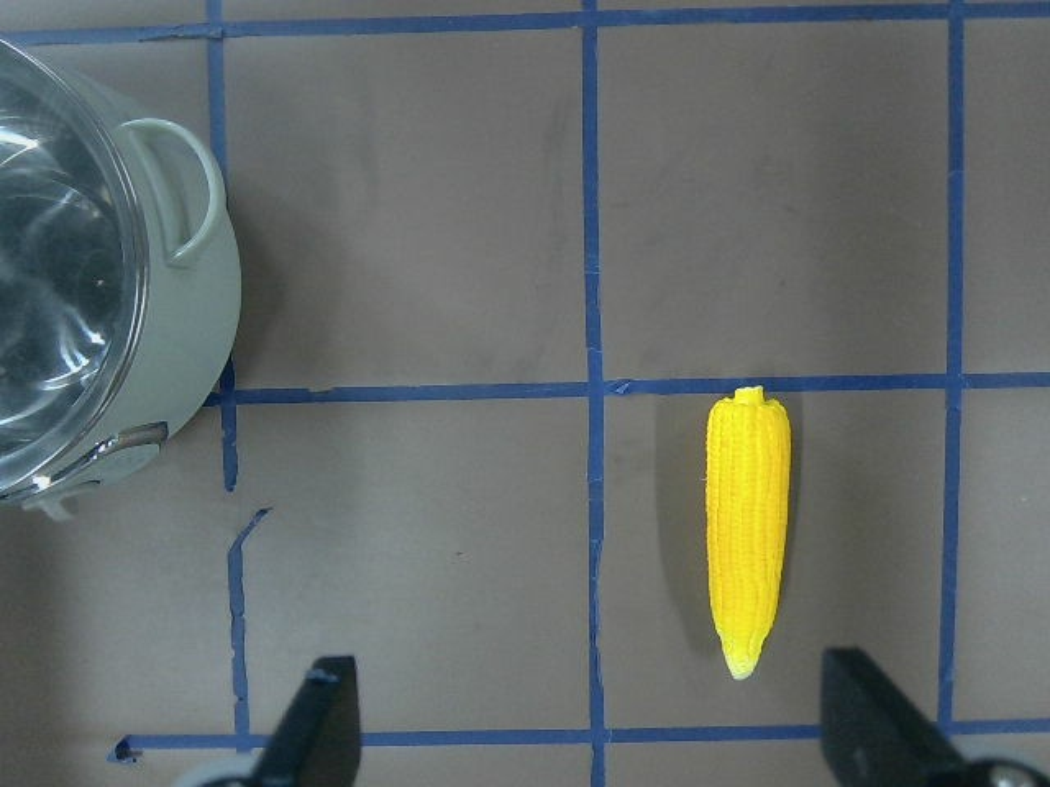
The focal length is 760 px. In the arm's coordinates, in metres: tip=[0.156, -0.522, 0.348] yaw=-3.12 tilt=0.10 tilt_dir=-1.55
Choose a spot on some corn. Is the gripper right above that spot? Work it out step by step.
Corn: pixel (748, 430)
Going straight down, the gripper lands at: (552, 480)
Offset right in the picture ≈ 0.119 m
Offset up in the picture ≈ 0.033 m
Picture right, in the arm's axes = (cos(yaw), sin(yaw)) = (cos(-3.12), sin(-3.12)) = (-1.000, -0.022)
Picture up, in the arm's axes = (-sin(yaw), cos(yaw)) = (0.022, -1.000)
Move = offset right × picture right + offset up × picture up = 0.119 × (-1.000, -0.022) + 0.033 × (0.022, -1.000) = (-0.118, -0.036) m
Target = tip + move = (0.156, -0.522) + (-0.118, -0.036) = (0.038, -0.558) m
Length of the move = √((-0.118)² + (-0.036)²) = 0.123 m
Lined up (within 0.02 m)? 0.123 ≥ 0.02, so no
